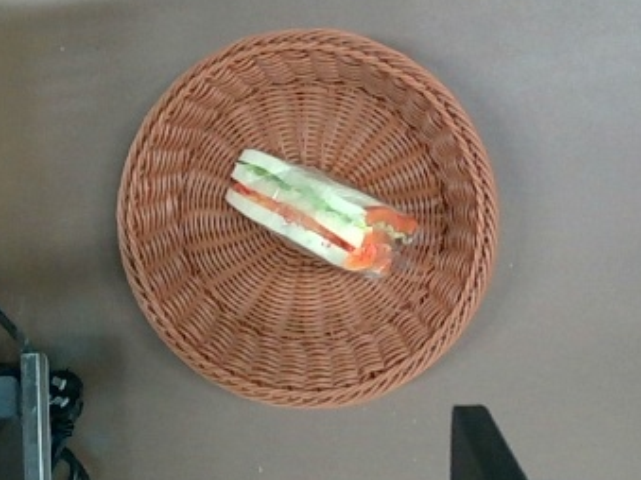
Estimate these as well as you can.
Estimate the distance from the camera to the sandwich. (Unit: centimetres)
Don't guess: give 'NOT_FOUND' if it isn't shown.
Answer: 52.1
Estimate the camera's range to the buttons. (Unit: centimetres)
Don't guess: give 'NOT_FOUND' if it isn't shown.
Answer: NOT_FOUND
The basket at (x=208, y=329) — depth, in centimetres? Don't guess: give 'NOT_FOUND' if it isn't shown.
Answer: 61.2
